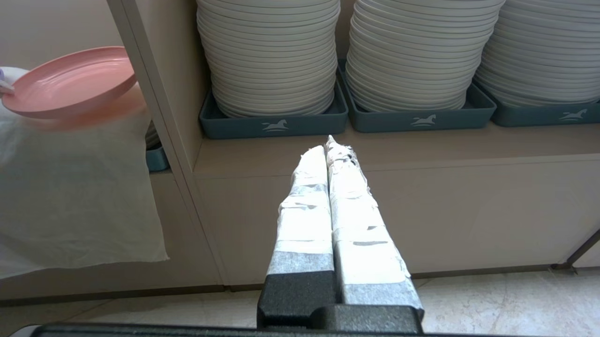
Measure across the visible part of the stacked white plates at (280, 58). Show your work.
True size: about 22.2 cm
Endpoints: (206, 58), (336, 58)
Apparent size = 336 - 206 = 130 px
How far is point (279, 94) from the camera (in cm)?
49.8
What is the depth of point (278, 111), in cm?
51.7
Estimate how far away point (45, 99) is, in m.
0.465
